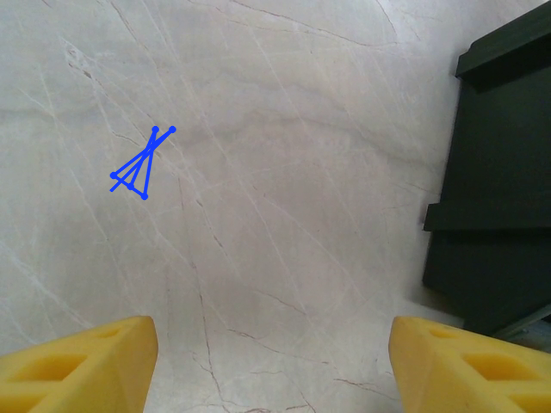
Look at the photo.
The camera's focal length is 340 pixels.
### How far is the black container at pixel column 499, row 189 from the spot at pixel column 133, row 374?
They're about 15.7 centimetres apart.

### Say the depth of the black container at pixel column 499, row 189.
I'd estimate 14.7 centimetres.

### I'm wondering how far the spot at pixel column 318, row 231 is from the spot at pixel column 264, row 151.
My estimate is 4.0 centimetres.

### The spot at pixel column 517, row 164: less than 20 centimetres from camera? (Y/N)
Y

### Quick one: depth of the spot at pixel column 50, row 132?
The spot at pixel column 50, row 132 sits about 10.5 centimetres away.

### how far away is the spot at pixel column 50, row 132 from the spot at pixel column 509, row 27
It comes to 21.3 centimetres.

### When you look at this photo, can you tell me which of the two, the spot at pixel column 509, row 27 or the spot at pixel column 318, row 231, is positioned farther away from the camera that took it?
The spot at pixel column 509, row 27, I'd say.

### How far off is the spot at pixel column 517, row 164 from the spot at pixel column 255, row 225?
Straight line: 11.6 centimetres.

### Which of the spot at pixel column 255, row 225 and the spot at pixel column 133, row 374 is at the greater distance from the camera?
the spot at pixel column 255, row 225

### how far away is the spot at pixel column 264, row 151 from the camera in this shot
Approximately 13.6 centimetres.

